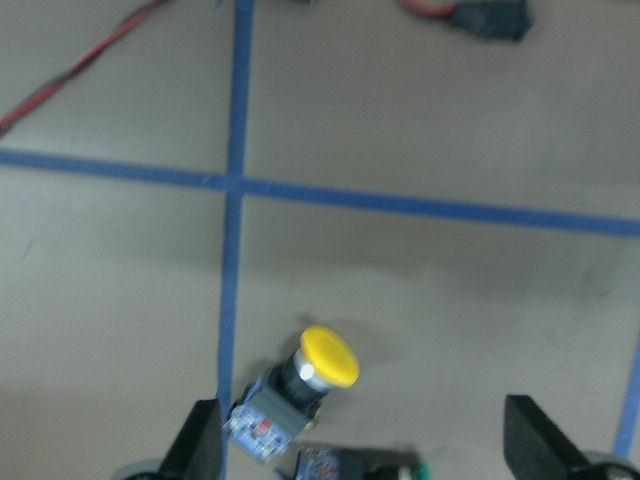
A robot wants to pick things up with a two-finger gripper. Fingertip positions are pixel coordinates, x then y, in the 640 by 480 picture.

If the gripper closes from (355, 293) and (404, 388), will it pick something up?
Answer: No

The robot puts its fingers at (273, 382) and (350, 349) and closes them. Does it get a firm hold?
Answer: No

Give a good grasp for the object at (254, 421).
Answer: [[258, 352], [330, 417]]

